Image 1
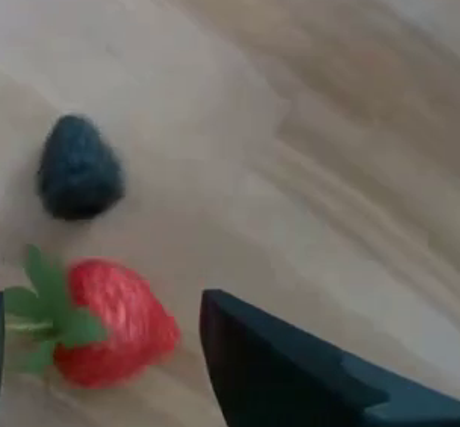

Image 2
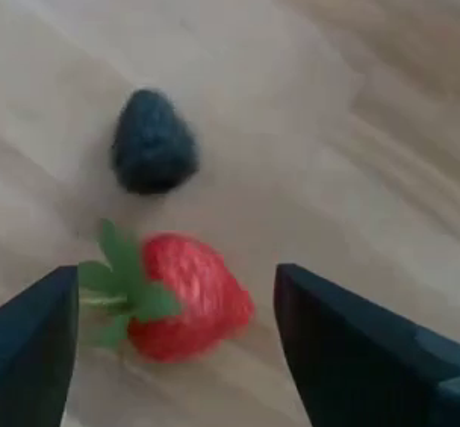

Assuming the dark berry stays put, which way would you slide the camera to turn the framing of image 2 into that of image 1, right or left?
Right.

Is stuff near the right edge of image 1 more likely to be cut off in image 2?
Yes.

